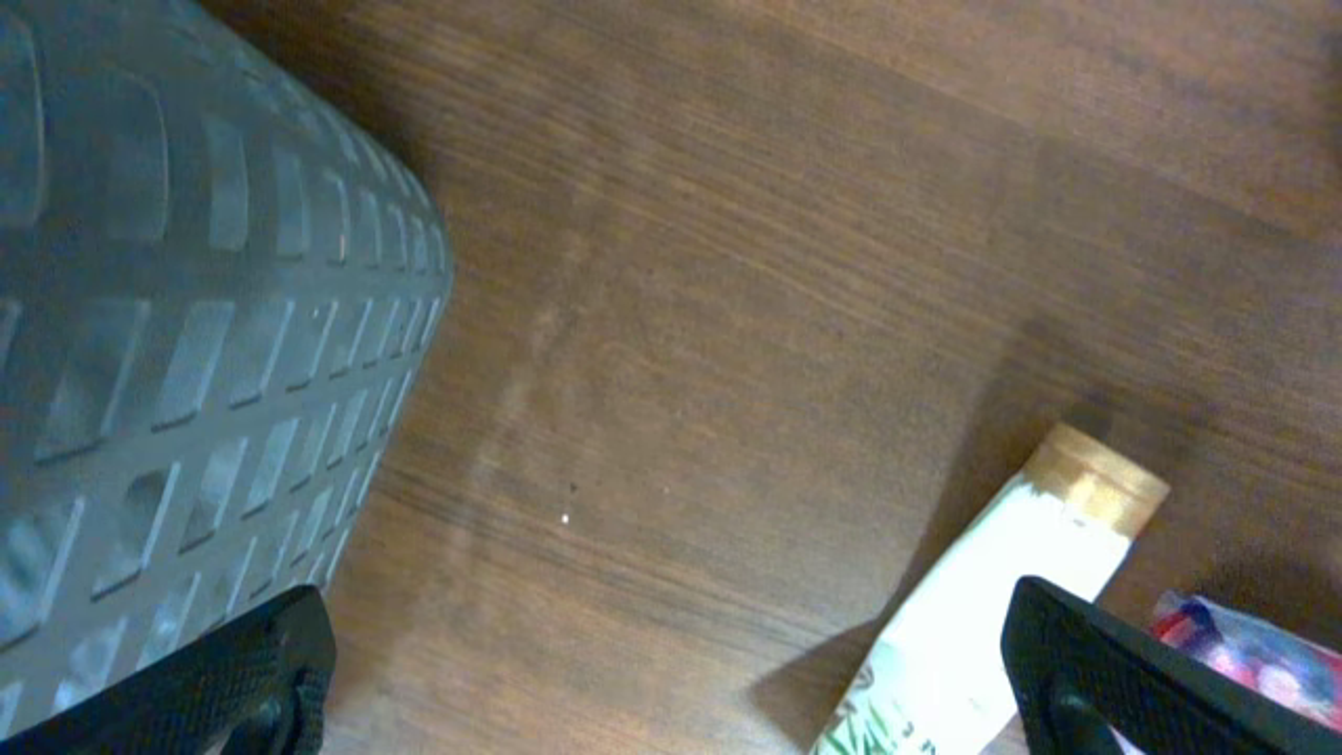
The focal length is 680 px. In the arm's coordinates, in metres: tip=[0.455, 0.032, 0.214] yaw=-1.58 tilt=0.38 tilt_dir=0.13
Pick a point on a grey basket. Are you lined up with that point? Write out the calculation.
Grey basket: at (225, 265)
Going straight down, the gripper lands at: (697, 414)
Error right in the picture ≈ -0.086 m
Error up in the picture ≈ 0.051 m
Picture right, in the arm's axes = (cos(yaw), sin(yaw)) = (cos(-1.58), sin(-1.58)) = (-0.009, -1.000)
Picture up, in the arm's axes = (-sin(yaw), cos(yaw)) = (1.000, -0.009)
Move = error right · picture right + error up · picture up = -0.086 · (-0.009, -1.000) + 0.051 · (1.000, -0.009) = (0.052, 0.086) m
New position = tip + move = (0.455, 0.032) + (0.052, 0.086) = (0.507, 0.118) m
Distance to move = √(0.052² + 0.086²) = 0.100 m
Lined up (within 0.02 m)? 0.100 ≥ 0.02, so no
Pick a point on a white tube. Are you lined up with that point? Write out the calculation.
White tube: at (929, 703)
Going straight down, the gripper lands at: (697, 414)
Error right in the picture ≈ 0.102 m
Error up in the picture ≈ -0.119 m
Picture right, in the arm's axes = (cos(yaw), sin(yaw)) = (cos(-1.58), sin(-1.58)) = (-0.009, -1.000)
Picture up, in the arm's axes = (-sin(yaw), cos(yaw)) = (1.000, -0.009)
Move = error right · picture right + error up · picture up = 0.102 · (-0.009, -1.000) + (-0.119) · (1.000, -0.009) = (-0.120, -0.101) m
New position = tip + move = (0.455, 0.032) + (-0.120, -0.101) = (0.335, -0.069) m
Distance to move = √((-0.120)² + (-0.101)²) = 0.157 m
Lined up (within 0.02 m)? 0.157 ≥ 0.02, so no
